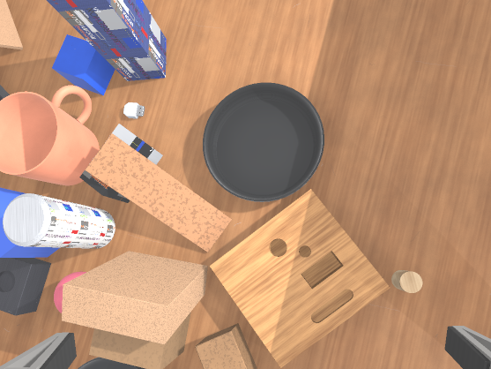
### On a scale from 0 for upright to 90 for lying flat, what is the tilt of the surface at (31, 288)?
0 degrees

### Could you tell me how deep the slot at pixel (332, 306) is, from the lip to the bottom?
0.007 meters

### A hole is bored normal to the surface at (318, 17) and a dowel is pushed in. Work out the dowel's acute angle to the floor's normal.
0 degrees

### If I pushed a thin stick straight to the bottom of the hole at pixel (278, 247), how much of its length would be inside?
0.017 meters

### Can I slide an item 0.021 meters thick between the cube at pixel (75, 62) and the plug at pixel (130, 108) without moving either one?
yes

